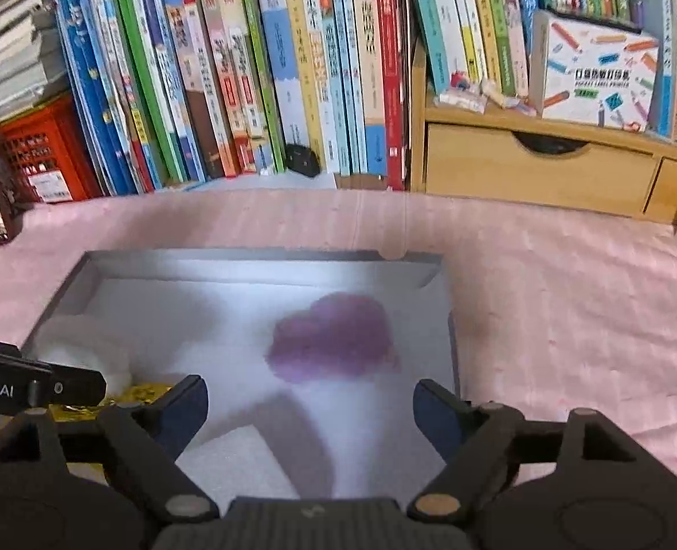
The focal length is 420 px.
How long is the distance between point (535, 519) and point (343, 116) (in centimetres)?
41.8

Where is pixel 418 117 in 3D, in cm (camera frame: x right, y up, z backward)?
(7.3, 14.3, -36.6)

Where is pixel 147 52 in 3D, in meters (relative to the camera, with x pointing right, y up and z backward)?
(-0.195, 0.234, -0.370)

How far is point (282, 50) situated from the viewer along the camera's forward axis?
38.7 centimetres

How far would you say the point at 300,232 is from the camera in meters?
0.382

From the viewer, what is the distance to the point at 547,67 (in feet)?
1.026

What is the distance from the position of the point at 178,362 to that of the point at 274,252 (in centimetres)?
10.9

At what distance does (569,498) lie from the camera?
53 mm

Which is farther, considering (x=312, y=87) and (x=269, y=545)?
(x=312, y=87)

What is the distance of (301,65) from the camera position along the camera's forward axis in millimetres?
395

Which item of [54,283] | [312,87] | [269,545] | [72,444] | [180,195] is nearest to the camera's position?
[269,545]

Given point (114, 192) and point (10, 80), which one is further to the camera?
point (114, 192)

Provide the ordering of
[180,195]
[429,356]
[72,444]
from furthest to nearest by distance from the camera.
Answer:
[180,195]
[429,356]
[72,444]

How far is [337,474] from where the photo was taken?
218 millimetres

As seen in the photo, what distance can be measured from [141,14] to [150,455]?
0.434 meters

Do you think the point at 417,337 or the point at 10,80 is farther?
the point at 10,80

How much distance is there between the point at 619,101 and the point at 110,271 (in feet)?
1.626

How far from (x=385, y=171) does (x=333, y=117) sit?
80 mm

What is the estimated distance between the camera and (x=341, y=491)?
21.1 centimetres

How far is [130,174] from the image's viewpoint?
456 mm

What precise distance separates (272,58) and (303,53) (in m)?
0.034

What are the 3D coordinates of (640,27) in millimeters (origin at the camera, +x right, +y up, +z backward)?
(278, 224, -266)

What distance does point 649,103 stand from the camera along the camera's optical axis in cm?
30.5
